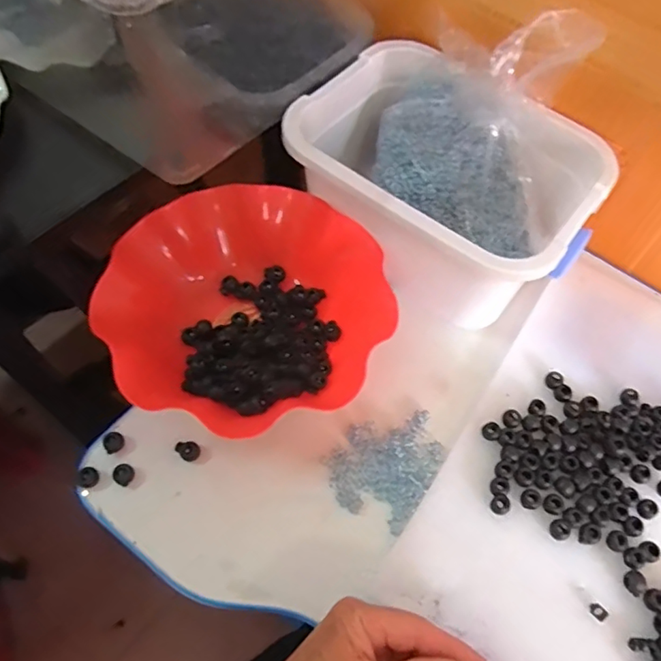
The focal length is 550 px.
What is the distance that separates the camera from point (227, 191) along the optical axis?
1.663ft

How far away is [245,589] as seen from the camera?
392 mm

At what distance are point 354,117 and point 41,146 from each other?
0.272 meters

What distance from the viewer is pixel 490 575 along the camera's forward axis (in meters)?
0.383

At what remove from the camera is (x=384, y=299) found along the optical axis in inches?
17.19

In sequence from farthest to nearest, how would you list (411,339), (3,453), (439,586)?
(3,453)
(411,339)
(439,586)

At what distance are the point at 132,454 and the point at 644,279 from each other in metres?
0.510

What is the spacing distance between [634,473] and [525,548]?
11.3 cm

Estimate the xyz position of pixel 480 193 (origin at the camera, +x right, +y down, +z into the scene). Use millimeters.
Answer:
(134, -121, 488)

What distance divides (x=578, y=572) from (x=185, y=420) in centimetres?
32.4

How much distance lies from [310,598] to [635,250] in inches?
17.46

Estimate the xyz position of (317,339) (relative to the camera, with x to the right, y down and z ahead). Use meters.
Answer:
(-0.011, 0.008, 0.486)

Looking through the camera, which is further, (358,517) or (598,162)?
(598,162)

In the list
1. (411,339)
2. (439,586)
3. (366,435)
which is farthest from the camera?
(411,339)

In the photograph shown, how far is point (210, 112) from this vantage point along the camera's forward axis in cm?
46.9

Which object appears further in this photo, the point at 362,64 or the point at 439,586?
the point at 362,64

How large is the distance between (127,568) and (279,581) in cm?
74.3

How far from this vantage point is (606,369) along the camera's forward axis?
0.472 metres

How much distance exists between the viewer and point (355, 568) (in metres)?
0.395

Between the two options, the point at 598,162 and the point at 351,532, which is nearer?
the point at 351,532

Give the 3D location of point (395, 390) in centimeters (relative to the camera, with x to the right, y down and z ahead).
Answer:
(5.8, 5.3, 47.5)

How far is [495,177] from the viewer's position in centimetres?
49.6

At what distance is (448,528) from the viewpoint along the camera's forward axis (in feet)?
1.310
